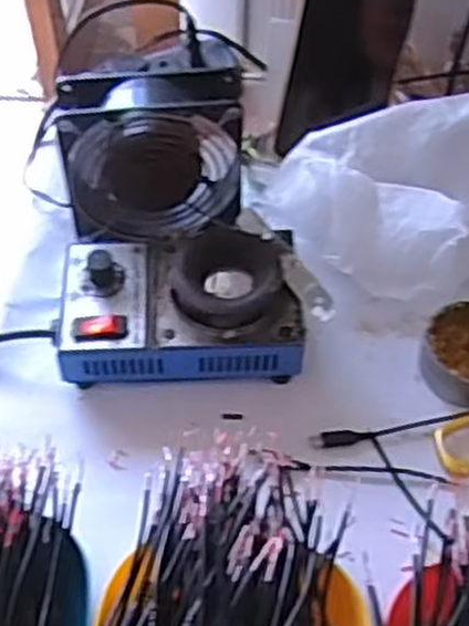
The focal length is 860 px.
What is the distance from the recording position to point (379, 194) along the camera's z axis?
1.905ft

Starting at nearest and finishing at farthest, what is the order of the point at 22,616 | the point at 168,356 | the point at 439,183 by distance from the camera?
the point at 22,616
the point at 168,356
the point at 439,183

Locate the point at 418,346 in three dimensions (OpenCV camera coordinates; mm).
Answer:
(119, 22, 562)

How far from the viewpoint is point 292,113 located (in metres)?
0.617

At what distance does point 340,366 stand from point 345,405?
0.098ft

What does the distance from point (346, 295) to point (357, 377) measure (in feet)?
0.190

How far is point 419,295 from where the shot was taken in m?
0.571

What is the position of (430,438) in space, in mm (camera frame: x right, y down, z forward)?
(116, 74, 514)

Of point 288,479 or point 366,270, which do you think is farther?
point 366,270

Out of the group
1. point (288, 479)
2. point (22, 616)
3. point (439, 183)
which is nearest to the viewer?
point (22, 616)

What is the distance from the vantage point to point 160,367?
0.524 m

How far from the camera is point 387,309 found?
22.71 inches

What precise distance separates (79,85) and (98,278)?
0.416 feet

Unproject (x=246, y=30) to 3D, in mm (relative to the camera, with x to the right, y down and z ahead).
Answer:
(10, -250, 762)

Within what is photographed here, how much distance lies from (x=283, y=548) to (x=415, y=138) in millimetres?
287

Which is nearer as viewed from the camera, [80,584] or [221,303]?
[80,584]

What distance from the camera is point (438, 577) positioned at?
43.7 centimetres

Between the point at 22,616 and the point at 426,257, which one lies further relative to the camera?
the point at 426,257

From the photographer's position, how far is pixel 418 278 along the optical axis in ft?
1.827

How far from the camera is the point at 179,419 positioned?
1.745ft

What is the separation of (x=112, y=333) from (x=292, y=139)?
20.7 cm

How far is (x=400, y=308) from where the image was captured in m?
0.575

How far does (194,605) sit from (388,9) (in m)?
0.402
